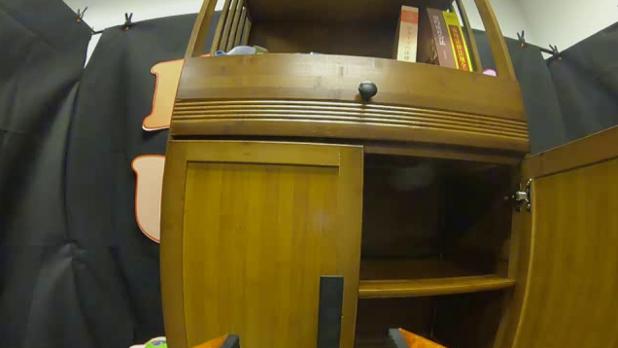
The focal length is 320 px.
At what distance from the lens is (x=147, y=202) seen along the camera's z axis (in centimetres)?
95.9

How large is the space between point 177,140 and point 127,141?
701 millimetres

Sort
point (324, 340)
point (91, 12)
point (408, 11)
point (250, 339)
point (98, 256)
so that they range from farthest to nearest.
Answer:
point (91, 12) > point (98, 256) > point (408, 11) > point (250, 339) > point (324, 340)

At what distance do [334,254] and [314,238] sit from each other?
1.52 inches

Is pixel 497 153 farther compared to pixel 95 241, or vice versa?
pixel 95 241

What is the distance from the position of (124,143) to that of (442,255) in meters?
1.144

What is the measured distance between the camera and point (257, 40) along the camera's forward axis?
96.8 cm

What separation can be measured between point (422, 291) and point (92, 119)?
1.238 metres

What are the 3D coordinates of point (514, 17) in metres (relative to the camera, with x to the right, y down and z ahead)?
(1.112, -1.004, 1.222)

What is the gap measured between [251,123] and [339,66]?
0.175m

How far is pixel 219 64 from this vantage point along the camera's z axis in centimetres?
47.9

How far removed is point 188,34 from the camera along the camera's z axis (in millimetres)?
1070

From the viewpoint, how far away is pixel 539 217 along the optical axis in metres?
0.390

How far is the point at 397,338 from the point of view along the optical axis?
0.442ft

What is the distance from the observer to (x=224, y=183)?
0.448 meters

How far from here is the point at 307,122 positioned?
0.451 metres

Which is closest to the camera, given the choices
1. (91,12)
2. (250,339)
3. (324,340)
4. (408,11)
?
(324,340)

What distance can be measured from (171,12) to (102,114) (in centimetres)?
61.3

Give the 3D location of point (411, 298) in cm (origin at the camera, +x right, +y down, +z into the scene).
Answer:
(30.6, 41.6, 81.7)

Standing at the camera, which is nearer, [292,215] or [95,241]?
[292,215]

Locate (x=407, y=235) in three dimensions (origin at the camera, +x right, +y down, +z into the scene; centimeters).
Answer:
(28.1, 19.6, 83.5)

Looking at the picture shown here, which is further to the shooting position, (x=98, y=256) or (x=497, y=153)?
(x=98, y=256)

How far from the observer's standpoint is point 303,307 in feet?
1.352
